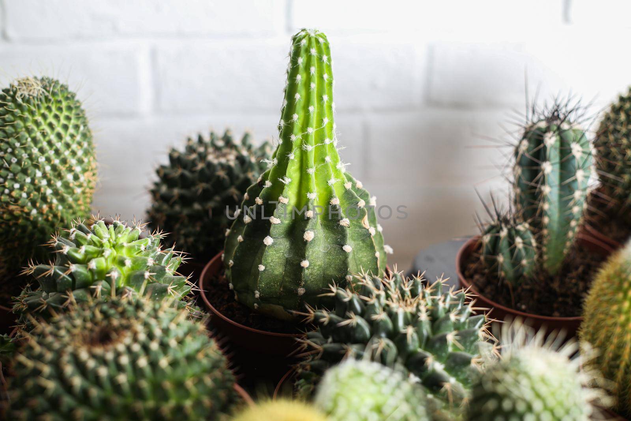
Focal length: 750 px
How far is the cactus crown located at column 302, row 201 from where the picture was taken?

34.9 centimeters

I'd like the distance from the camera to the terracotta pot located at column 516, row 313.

39.2 centimeters

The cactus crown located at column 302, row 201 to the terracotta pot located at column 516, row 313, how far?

13.2 centimeters

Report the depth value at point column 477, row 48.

51.5 centimeters

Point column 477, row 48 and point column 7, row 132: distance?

30.9 centimeters

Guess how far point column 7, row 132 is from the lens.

36.9 centimeters

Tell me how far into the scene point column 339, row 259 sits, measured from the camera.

34.9 centimeters

